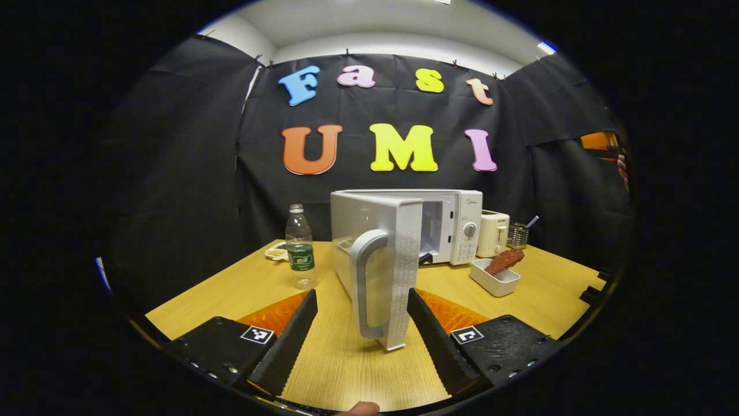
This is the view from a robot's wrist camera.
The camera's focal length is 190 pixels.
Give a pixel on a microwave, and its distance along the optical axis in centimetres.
(456, 222), 46cm
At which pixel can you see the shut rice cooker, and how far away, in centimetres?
I can't see the shut rice cooker here.
